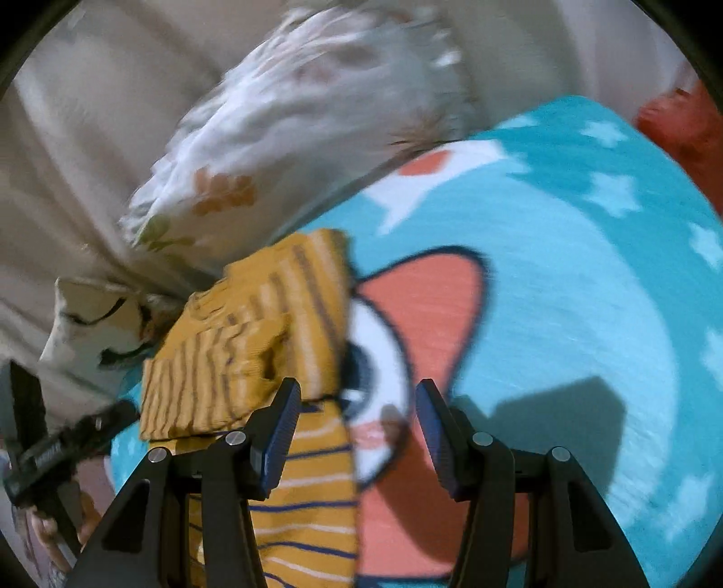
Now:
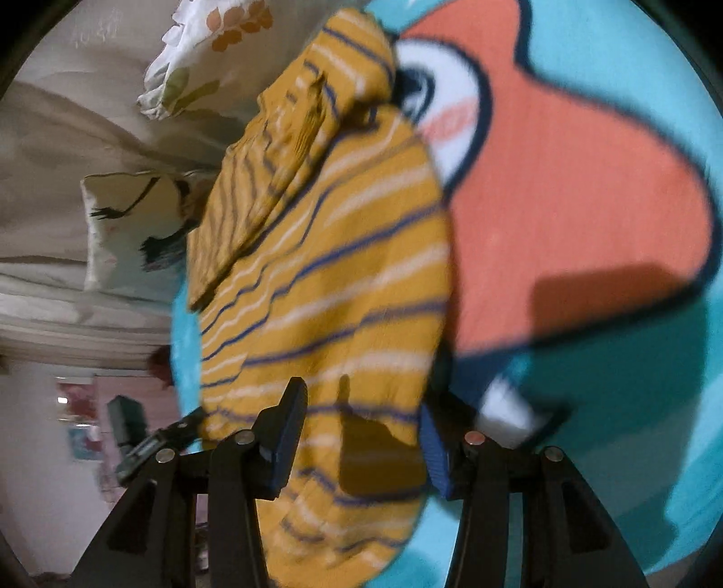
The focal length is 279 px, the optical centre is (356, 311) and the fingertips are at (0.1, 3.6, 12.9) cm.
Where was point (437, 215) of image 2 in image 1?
[352, 510]
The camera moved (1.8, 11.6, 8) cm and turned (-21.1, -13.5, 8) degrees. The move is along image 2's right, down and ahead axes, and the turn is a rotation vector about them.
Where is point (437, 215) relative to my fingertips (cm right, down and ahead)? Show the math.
Match in image 1: (352, 510)
Lens distortion: too large to triangulate
Estimated depth ≈ 11.7 cm
Right of the camera ≈ 3.7 cm
Down from the camera ≈ -4.4 cm
Offset = (right, down, depth) - fingertips = (3.7, -4.4, 11.7) - (0.1, 3.6, 12.9) = (3.6, -8.0, -1.2) cm
Is that point where the fingertips would close? no
